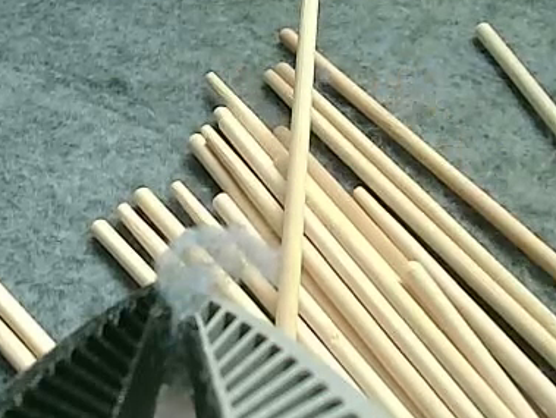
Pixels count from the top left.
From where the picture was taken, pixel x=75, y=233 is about 19.1 cm away.
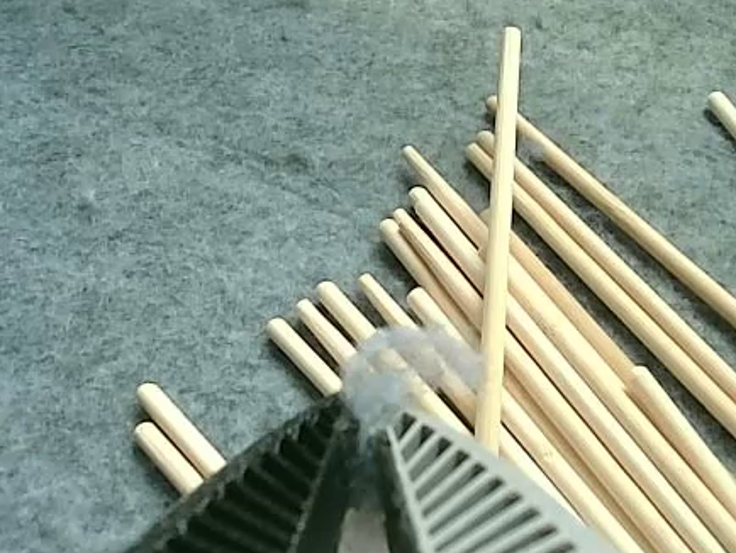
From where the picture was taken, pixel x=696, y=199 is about 21.7 cm away.
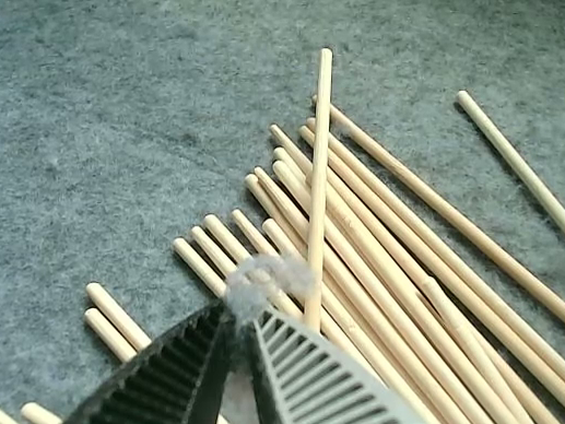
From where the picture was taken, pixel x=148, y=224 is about 19.8 cm away.
